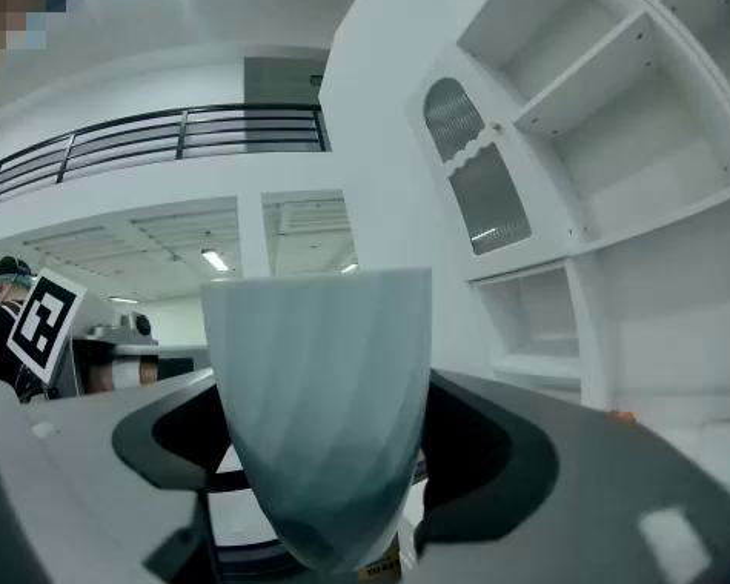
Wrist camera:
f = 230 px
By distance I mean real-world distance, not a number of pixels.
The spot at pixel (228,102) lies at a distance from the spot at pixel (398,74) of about 7.3 ft.
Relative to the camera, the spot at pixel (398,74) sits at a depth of 3.0 ft.
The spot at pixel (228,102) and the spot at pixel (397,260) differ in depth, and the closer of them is the spot at pixel (397,260).
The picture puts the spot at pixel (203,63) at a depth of 5.7 ft.
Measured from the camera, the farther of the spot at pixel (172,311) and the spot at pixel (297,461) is the spot at pixel (172,311).
